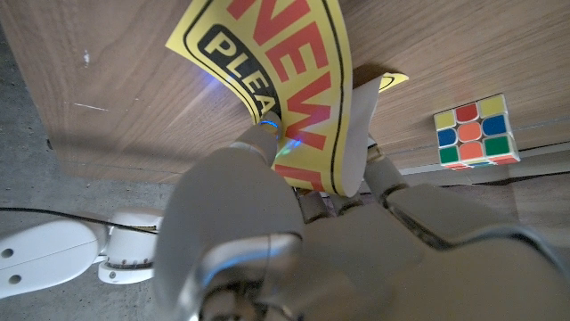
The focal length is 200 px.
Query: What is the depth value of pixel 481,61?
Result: About 14.7 centimetres
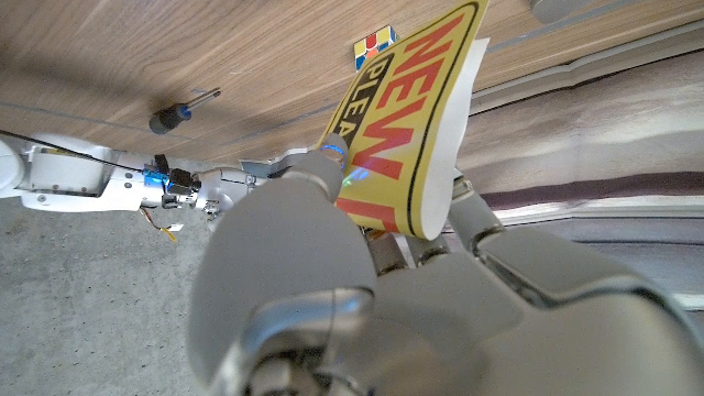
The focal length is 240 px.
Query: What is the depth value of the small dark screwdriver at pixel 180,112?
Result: About 46.4 centimetres
